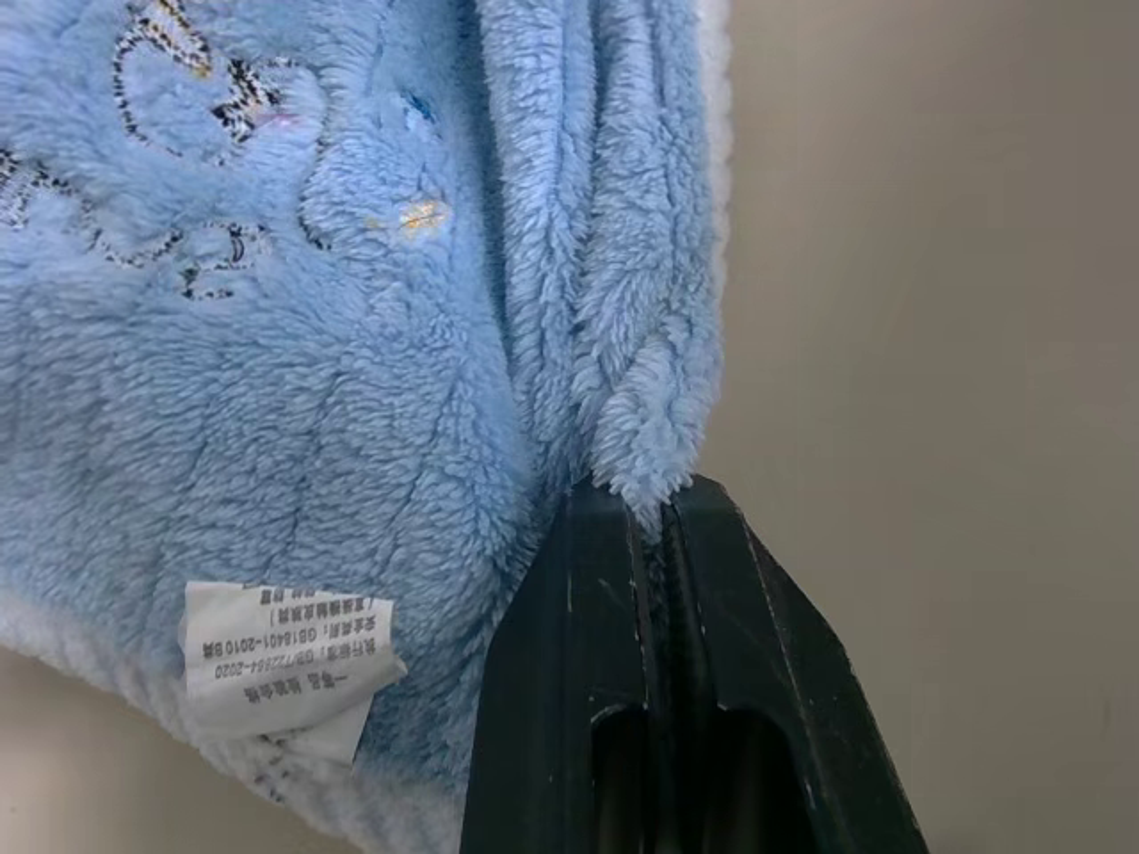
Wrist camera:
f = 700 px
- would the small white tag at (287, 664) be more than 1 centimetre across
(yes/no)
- Yes
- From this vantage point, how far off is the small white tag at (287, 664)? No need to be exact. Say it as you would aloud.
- Eight centimetres
